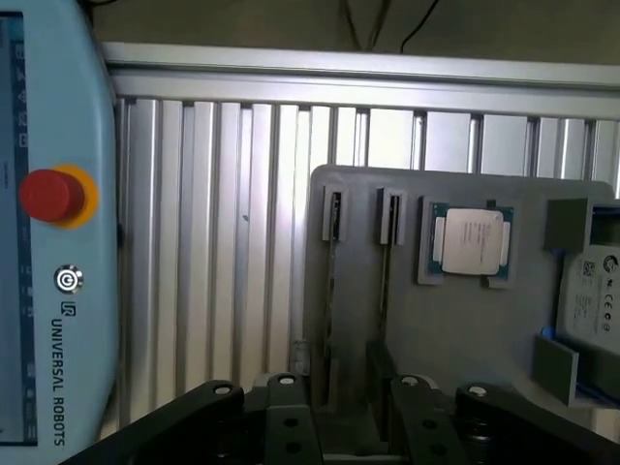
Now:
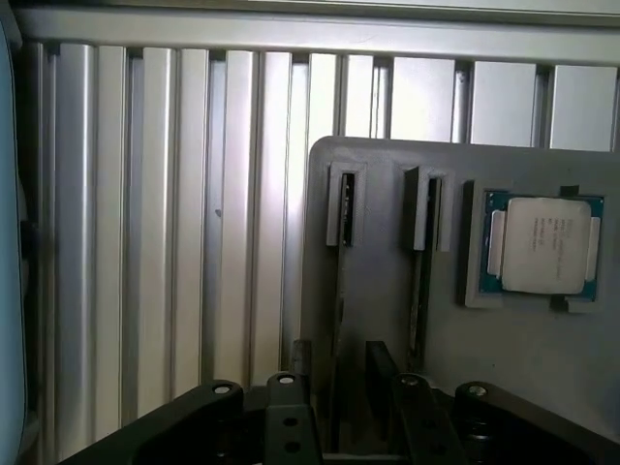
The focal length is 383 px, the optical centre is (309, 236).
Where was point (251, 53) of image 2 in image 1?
[270, 106]
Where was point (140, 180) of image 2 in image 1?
[191, 194]
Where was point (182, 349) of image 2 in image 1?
[220, 314]
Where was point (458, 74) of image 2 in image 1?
[418, 118]
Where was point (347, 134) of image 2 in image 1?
[337, 162]
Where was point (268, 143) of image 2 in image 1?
[282, 169]
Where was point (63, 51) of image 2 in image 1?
[138, 104]
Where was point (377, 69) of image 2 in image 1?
[359, 115]
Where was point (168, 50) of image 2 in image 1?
[211, 103]
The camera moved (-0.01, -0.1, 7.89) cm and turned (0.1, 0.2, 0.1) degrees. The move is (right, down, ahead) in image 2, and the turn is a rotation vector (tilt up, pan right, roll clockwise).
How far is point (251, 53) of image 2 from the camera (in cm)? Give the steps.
Same point in image 1: (270, 106)
Lens distortion: small
Without the rotation = (270, 106) rotated by (-0.1, -0.2, -0.1) degrees = (268, 107)
Shift in y = 107 - 53 = 54 px
Pixels from centre = 107 - 236 = -129 px
Depth = (focal length · move down - pixels from centre · move ahead) / shift = (383 · (-0.1) - (-129) · 7.89) / 54 = (-38.3 - (-1017.81)) / 54 = 979.51 / 54 = 18.1 cm
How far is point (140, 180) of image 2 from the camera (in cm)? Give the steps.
Same point in image 1: (191, 194)
Lens distortion: small
Without the rotation = (191, 194) rotated by (-0.1, -0.2, -0.1) degrees = (189, 195)
Shift in x = 189 - 140 = 49 px
Pixels from centre = 189 - 309 = -120 px
Depth = (focal length · move right - pixels from centre · move ahead) / shift = (383 · (-0.01) - (-120) · 7.89) / 49 = (-3.83 - (-946.8)) / 49 = 942.97 / 49 = 19.2 cm
